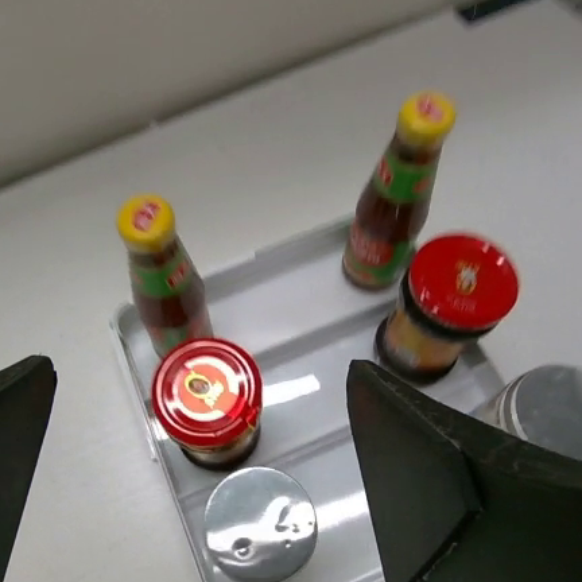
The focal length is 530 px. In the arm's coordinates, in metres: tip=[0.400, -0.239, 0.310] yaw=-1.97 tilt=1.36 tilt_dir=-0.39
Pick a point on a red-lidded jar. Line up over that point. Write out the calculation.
Red-lidded jar: pixel (209, 387)
Where the gripper would land: (225, 471)
Error right in the picture ~ -0.010 m
Error up in the picture ~ 0.049 m
Picture right, in the arm's axes = (cos(yaw), sin(yaw)) = (cos(-1.97), sin(-1.97)) = (-0.389, -0.921)
Picture up, in the arm's axes = (-sin(yaw), cos(yaw)) = (0.921, -0.389)
Move = error right * picture right + error up * picture up = -0.010 * (-0.389, -0.921) + 0.049 * (0.921, -0.389) = (0.049, -0.010) m
Goal = tip + move = (0.400, -0.239) + (0.049, -0.010) = (0.449, -0.249) m
Distance to move = sqrt(0.049**2 + (-0.010)**2) = 0.050 m
Lined up to begin with (within 0.02 m)? 0.050 >= 0.02, so no
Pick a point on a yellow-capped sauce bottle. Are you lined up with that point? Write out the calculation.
Yellow-capped sauce bottle: pixel (159, 272)
Where the gripper would land: (225, 471)
Error right in the picture ~ -0.040 m
Error up in the picture ~ 0.117 m
Picture right, in the arm's axes = (cos(yaw), sin(yaw)) = (cos(-1.97), sin(-1.97)) = (-0.389, -0.921)
Picture up, in the arm's axes = (-sin(yaw), cos(yaw)) = (0.921, -0.389)
Move = error right * picture right + error up * picture up = -0.040 * (-0.389, -0.921) + 0.117 * (0.921, -0.389) = (0.123, -0.009) m
Goal = tip + move = (0.400, -0.239) + (0.123, -0.009) = (0.523, -0.248) m
Distance to move = sqrt(0.123**2 + (-0.009)**2) = 0.123 m
Lined up (within 0.02 m)? 0.123 >= 0.02, so no
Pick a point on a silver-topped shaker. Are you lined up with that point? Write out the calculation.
Silver-topped shaker: pixel (260, 524)
Where the gripper would land: (225, 471)
Error right in the picture ~ 0.018 m
Error up in the picture ~ -0.027 m
Picture right, in the arm's axes = (cos(yaw), sin(yaw)) = (cos(-1.97), sin(-1.97)) = (-0.389, -0.921)
Picture up, in the arm's axes = (-sin(yaw), cos(yaw)) = (0.921, -0.389)
Move = error right * picture right + error up * picture up = 0.018 * (-0.389, -0.921) + (-0.027) * (0.921, -0.389) = (-0.032, -0.006) m
Goal = tip + move = (0.400, -0.239) + (-0.032, -0.006) = (0.368, -0.245) m
Distance to move = sqrt((-0.032)**2 + (-0.006)**2) = 0.033 m
Lined up (within 0.02 m)? 0.033 >= 0.02, so no
